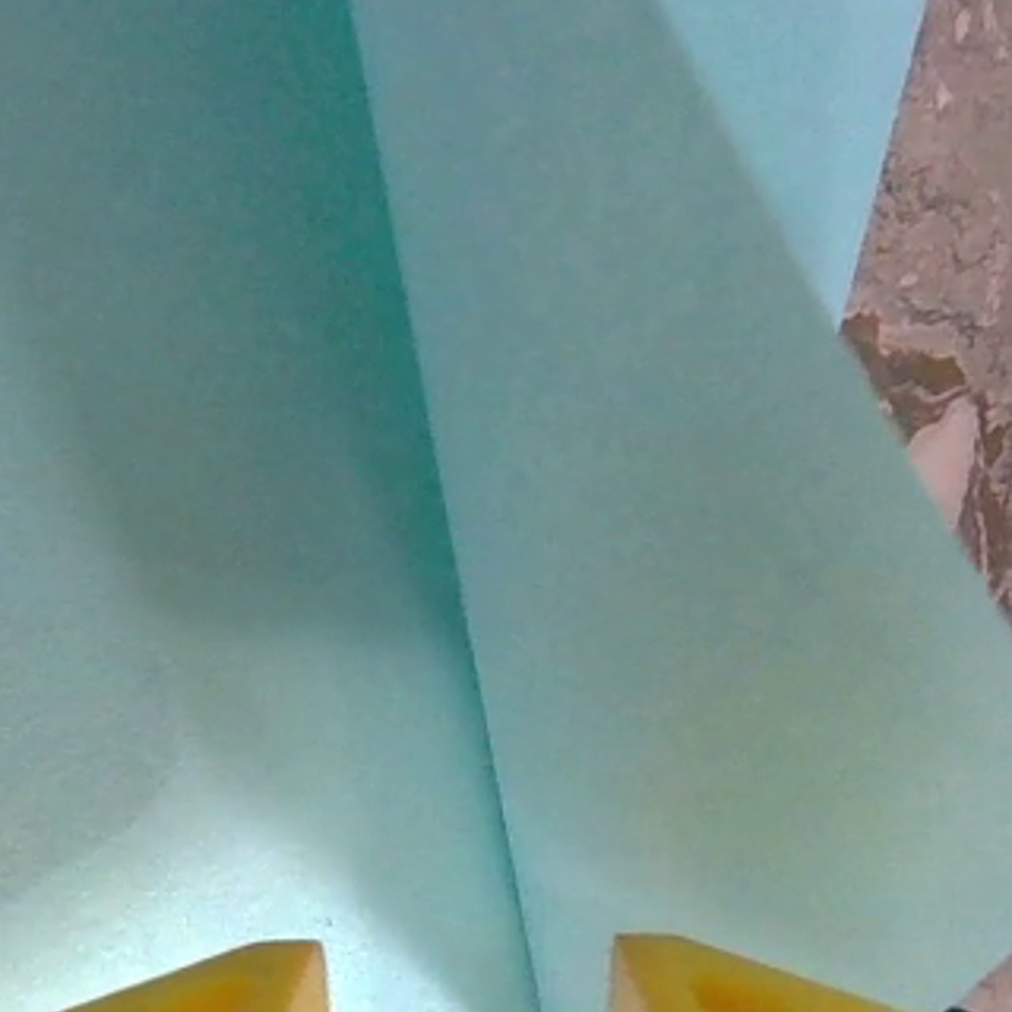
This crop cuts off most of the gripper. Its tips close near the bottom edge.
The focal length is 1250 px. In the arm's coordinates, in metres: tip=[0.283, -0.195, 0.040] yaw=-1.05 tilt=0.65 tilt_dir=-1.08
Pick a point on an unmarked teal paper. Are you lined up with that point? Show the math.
Unmarked teal paper: at (137, 703)
Where the gripper would land if lowered straight down: (285, 822)
Offset right in the picture ~ -0.012 m
Offset up in the picture ~ 0.018 m
Picture right, in the arm's axes = (cos(yaw), sin(yaw)) = (cos(-1.05), sin(-1.05)) = (0.498, -0.867)
Picture up, in the arm's axes = (-sin(yaw), cos(yaw)) = (0.867, 0.498)
Move = offset right * picture right + offset up * picture up = -0.012 * (0.498, -0.867) + 0.018 * (0.867, 0.498) = (0.010, 0.019) m
Target = tip + move = (0.283, -0.195) + (0.010, 0.019) = (0.293, -0.176) m
Distance to move = sqrt(0.010**2 + 0.019**2) = 0.021 m
Lined up (within 0.02 m)? 0.021 >= 0.02, so no
